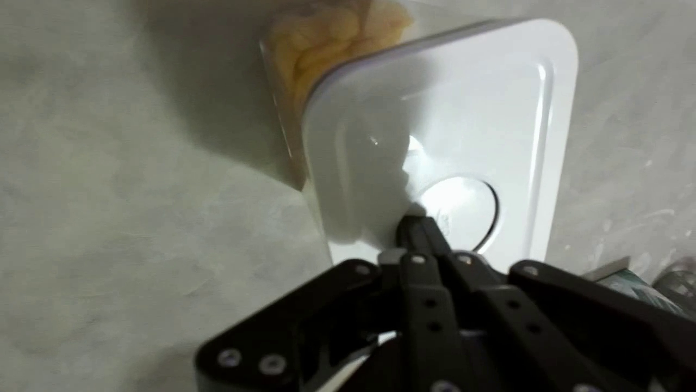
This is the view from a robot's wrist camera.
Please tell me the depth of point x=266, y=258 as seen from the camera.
I'd say 35.9 centimeters.

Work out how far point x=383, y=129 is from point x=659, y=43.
Approximately 36.9 centimeters.

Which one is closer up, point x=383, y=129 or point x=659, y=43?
Point x=383, y=129 is closer to the camera.

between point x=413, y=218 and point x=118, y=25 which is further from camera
point x=118, y=25

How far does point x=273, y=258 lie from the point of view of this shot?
Close to 36.2 centimeters.

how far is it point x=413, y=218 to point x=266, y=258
About 22.6 centimeters.

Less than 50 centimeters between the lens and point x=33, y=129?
Yes.

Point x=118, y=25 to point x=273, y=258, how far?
21.2 centimeters or so.

